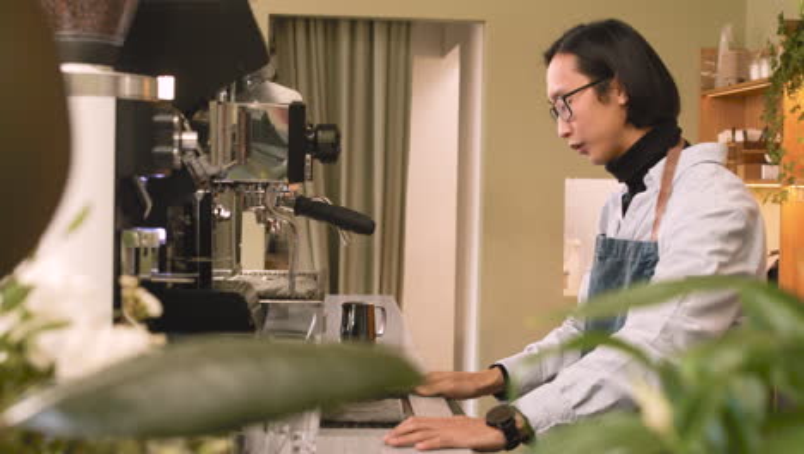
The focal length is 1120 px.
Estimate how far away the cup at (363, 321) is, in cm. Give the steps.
Edge pixels: (340, 321), (386, 321)
True size ≈ 10.4 cm
Size in the image = 386 - 340 = 46 px
Distance = focal length × true size / size in the image = 1120 × 10.4 / 46 = 253.2 cm
